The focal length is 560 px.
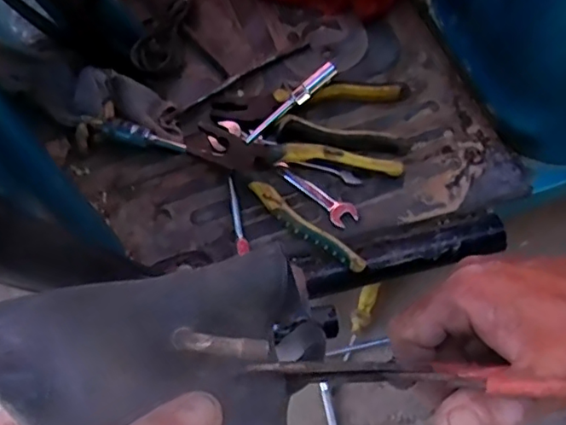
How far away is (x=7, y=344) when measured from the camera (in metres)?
0.18

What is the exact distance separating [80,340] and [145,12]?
53.5cm

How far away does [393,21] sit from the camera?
0.62 metres

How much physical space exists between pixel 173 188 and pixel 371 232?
0.632 feet

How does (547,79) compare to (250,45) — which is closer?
(547,79)

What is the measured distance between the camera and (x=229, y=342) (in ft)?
0.67

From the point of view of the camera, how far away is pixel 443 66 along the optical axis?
1.941 ft

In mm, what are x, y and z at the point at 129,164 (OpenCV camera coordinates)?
(-152, -47, 555)

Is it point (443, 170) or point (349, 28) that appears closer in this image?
point (443, 170)

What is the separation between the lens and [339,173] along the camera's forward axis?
0.53 meters

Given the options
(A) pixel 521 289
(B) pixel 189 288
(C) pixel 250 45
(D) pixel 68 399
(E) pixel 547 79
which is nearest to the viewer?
(D) pixel 68 399

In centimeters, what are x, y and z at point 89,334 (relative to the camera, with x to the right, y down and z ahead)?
(-6.9, 4.3, 20.1)

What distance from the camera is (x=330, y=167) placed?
532mm

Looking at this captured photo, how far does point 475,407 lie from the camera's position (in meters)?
0.23

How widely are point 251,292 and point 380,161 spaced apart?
1.037ft

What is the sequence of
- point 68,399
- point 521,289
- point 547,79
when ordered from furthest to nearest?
point 547,79, point 521,289, point 68,399

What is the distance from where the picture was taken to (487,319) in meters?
0.26

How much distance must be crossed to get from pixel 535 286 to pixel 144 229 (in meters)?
0.36

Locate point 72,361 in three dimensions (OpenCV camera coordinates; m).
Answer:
(-0.072, 0.051, 0.194)

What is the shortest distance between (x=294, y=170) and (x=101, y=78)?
220mm

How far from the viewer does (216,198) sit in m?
0.53

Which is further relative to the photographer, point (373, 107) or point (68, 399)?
point (373, 107)

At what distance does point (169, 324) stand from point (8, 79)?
43.6cm
